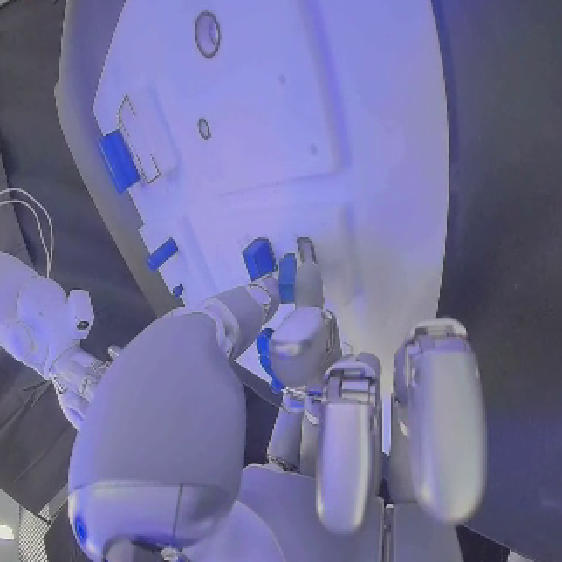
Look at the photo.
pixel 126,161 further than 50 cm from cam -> no
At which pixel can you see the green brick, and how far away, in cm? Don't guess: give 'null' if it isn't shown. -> null
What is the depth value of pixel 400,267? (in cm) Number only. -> 12.1
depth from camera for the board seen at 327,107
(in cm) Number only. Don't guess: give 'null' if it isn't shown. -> 10.1
